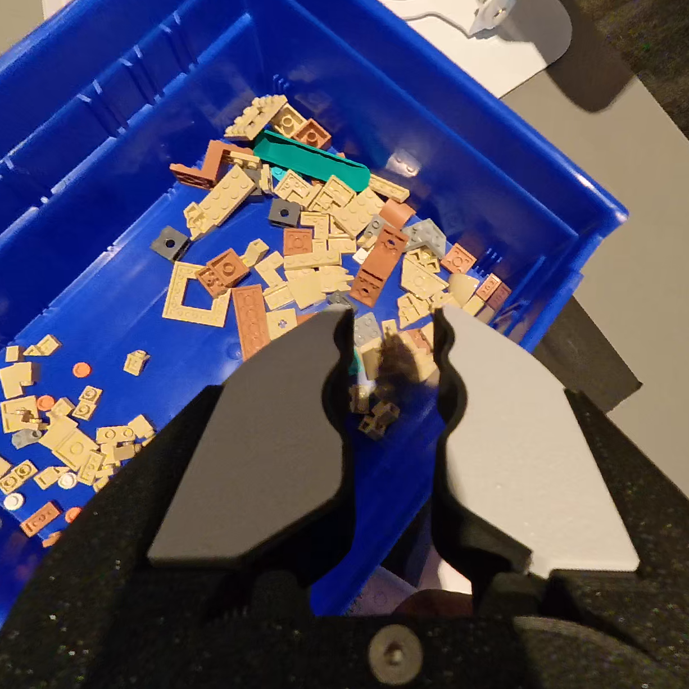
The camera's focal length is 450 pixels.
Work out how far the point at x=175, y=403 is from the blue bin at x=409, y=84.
The straight-line distance between the point at x=175, y=403 and the blue bin at x=409, y=84 is 19.7 cm.
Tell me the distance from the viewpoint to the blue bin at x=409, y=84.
From where the picture was taken, the blue bin at x=409, y=84 is about 19.7 cm away.
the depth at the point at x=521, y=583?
From the viewpoint of this photo, the point at x=521, y=583 is 5.8 cm away.
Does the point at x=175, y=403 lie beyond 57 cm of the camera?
No.
